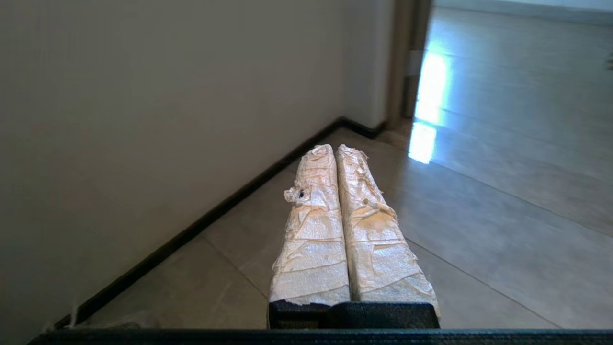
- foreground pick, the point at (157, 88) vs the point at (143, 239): the point at (157, 88)
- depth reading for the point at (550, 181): 41.4 inches
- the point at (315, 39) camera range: 41.8 inches
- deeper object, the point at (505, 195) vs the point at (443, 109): the point at (443, 109)
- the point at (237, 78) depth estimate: 35.3 inches
